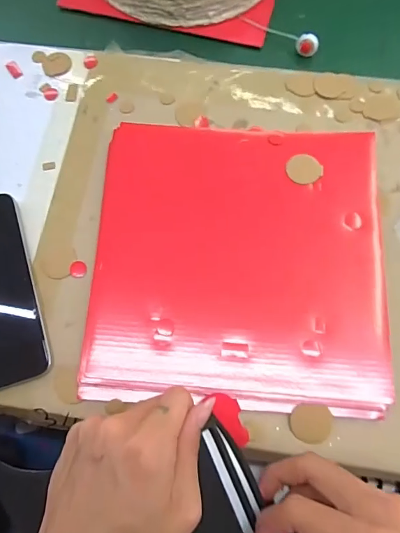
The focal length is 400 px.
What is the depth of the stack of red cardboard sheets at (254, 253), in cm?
32.6
